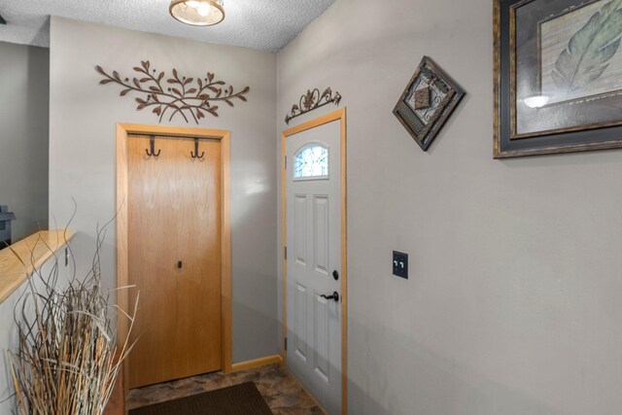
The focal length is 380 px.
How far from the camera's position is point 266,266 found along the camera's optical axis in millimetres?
3238

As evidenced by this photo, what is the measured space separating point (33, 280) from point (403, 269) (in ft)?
4.99

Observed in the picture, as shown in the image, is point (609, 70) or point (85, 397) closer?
point (609, 70)

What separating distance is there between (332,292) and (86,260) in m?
1.74

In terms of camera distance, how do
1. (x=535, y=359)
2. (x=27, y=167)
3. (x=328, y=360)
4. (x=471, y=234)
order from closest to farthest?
(x=535, y=359) < (x=471, y=234) < (x=328, y=360) < (x=27, y=167)

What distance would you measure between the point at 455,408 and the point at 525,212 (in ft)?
2.82

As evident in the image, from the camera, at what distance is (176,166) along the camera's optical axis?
9.75 ft

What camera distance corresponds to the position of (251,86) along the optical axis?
3.16m

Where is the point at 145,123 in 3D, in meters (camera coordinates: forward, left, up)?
(2.82, 1.23, 0.62)

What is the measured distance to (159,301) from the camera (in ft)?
9.66

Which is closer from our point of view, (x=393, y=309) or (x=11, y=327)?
(x=11, y=327)

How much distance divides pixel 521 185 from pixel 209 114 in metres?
2.39

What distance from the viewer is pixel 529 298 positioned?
1267 millimetres

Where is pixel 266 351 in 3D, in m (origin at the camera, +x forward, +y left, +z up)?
(3.27, 0.38, -1.24)

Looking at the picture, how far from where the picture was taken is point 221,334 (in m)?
3.16

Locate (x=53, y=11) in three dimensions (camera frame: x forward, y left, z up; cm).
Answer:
(249, 169, 129)

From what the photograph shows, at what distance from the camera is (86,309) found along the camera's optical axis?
55.7 inches

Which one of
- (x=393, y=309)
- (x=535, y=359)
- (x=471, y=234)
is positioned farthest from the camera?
(x=393, y=309)

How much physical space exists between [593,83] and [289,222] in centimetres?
225

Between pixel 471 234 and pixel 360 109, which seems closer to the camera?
pixel 471 234

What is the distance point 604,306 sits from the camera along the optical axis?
107cm

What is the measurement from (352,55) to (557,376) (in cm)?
181

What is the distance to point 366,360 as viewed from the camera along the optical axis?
210 cm
